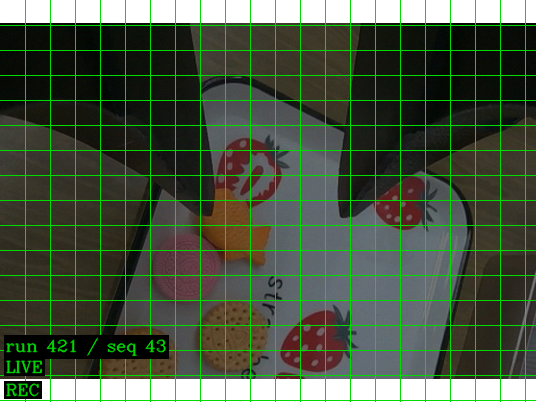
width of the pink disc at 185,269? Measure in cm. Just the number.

4.5

